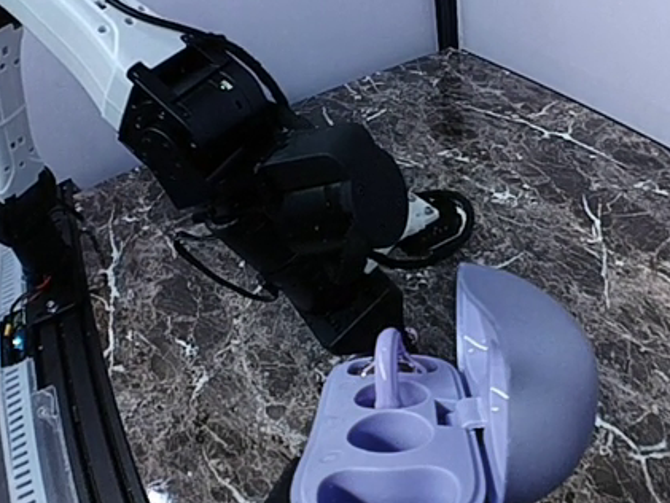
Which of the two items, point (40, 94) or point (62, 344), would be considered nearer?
point (62, 344)

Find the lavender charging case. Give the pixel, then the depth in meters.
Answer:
(417, 457), 0.074 meters

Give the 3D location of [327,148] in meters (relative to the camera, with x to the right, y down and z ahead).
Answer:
(-0.004, -0.052, 0.276)

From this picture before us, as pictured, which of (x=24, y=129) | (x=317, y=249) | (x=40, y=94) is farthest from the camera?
(x=40, y=94)

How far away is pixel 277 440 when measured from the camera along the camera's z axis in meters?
0.417

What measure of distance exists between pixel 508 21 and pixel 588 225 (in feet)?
1.482

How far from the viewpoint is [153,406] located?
45.7cm

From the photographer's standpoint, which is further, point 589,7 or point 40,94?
point 40,94

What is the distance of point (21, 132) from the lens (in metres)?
0.467

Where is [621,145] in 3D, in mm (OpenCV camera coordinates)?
(372, -134, 632)

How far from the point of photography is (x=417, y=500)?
7.1cm

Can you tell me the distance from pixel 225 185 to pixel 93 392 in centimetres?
29.5

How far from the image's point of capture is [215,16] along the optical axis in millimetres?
765

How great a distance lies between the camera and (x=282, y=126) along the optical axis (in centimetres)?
33.4

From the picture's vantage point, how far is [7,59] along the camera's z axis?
15.75 inches

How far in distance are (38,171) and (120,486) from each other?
328mm

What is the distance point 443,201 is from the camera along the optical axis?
1.359 ft

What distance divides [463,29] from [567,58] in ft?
0.852
